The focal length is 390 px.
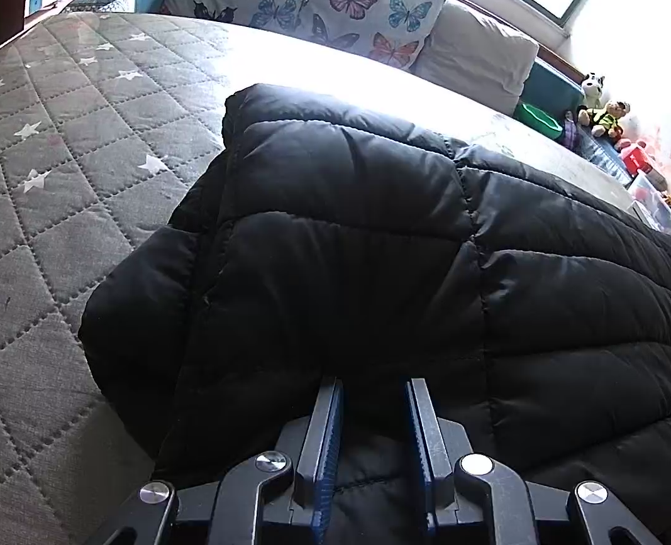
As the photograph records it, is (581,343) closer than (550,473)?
No

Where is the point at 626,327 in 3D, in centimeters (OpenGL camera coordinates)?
(15.2, -2.8, -16.2)

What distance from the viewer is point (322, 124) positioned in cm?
16.2

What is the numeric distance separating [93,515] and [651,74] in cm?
303.7

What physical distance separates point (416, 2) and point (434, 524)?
200.7cm

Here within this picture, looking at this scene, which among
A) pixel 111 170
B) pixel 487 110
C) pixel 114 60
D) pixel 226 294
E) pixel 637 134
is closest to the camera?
pixel 226 294

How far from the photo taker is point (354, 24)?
1.543m

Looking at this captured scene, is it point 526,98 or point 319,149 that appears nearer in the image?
point 319,149

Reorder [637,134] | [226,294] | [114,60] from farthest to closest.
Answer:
1. [637,134]
2. [114,60]
3. [226,294]

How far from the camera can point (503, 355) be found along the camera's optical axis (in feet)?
0.457

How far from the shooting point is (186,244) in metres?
0.152

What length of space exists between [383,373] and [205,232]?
3.60 inches

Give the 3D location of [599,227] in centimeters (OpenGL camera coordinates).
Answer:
(16.3, 3.0, -20.1)

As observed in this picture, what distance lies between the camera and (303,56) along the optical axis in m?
0.522

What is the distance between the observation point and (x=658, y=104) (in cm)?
165.9

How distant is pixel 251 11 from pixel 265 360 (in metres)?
1.832

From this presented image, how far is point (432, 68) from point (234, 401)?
202.0 centimetres

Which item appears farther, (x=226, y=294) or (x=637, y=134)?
(x=637, y=134)

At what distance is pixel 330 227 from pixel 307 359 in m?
0.044

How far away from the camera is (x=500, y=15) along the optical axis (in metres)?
2.261

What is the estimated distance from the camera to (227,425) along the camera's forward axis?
10.2 centimetres

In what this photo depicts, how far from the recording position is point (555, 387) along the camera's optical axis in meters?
0.133

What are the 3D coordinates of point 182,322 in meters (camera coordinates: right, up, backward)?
(-0.057, -0.018, -0.136)
